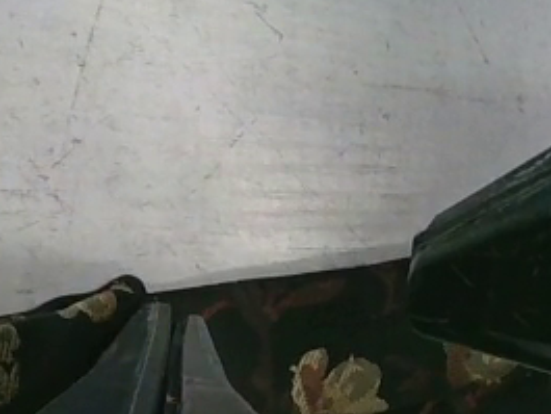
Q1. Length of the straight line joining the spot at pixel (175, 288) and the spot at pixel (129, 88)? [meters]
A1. 0.041 m.

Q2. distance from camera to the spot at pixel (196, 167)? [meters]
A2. 0.168 m.

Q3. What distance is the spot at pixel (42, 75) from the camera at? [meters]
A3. 0.151 m.

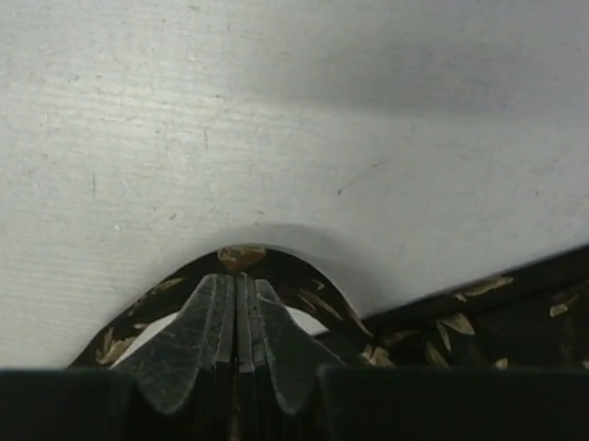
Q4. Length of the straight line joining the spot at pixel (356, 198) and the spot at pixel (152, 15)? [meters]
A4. 0.106 m.

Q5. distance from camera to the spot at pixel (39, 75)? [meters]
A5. 0.206 m.

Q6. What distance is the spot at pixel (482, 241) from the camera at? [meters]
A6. 0.242 m.

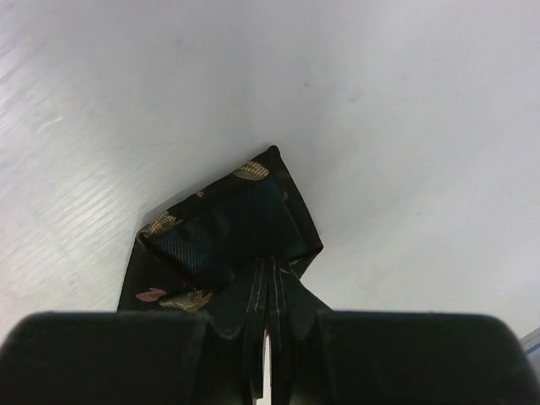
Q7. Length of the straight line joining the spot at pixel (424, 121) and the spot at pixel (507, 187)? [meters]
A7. 0.088 m.

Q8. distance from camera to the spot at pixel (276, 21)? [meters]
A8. 0.098 m.

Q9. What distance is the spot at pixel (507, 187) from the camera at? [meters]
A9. 0.187 m.

